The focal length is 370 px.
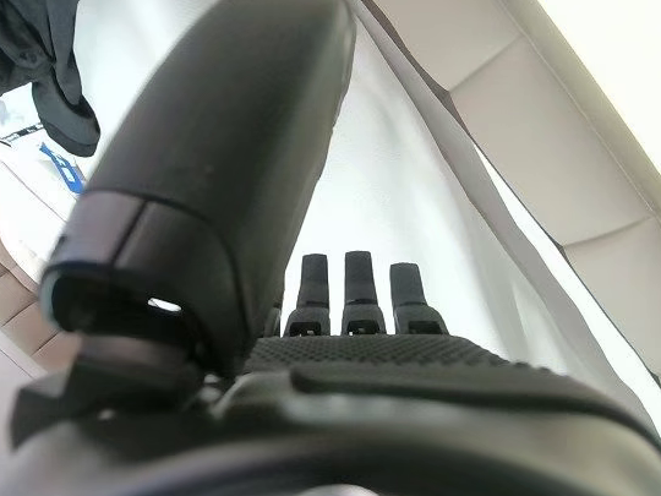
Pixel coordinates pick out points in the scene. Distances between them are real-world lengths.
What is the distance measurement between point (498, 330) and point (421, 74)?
0.277 m

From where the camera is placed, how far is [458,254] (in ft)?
1.242

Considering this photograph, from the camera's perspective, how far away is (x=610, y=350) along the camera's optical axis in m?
0.511

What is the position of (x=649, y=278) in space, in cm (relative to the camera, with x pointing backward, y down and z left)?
(-44.9, 3.4, -35.9)

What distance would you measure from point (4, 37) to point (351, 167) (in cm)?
35.6

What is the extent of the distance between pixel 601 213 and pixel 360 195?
0.883 ft

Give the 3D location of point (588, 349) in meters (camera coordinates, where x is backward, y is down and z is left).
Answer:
(-0.489, 0.125, -0.316)

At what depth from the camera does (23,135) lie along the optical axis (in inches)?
18.93

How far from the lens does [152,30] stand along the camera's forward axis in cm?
33.5

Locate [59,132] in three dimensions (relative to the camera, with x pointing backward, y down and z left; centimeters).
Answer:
(-41.3, -13.5, 31.8)

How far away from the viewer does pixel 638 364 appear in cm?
52.1

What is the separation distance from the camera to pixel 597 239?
440 millimetres

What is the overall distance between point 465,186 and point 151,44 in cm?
34.4

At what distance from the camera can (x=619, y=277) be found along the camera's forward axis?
1.502 ft

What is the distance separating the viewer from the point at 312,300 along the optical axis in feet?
0.434

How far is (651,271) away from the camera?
0.445 meters

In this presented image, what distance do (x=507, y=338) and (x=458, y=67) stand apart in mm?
284

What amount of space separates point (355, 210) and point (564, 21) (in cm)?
28.2
